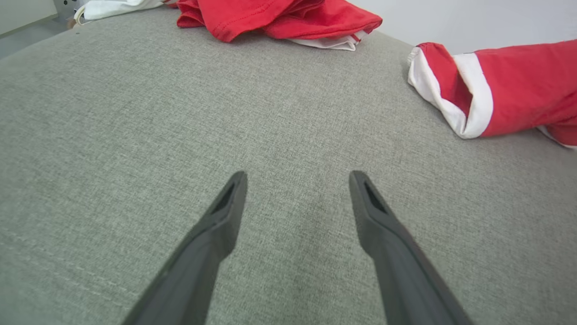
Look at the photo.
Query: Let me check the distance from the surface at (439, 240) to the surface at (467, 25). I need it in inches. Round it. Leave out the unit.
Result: 21
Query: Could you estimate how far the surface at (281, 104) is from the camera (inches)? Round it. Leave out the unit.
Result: 8
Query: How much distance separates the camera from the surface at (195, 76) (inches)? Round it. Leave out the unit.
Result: 8
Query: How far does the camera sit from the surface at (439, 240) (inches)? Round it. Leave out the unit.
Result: 6
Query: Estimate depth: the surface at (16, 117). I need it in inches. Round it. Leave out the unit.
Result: 6
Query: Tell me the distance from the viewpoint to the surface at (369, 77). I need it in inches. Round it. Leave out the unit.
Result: 10
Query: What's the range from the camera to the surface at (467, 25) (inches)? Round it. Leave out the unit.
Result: 19
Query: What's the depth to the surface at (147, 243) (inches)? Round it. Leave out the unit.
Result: 5
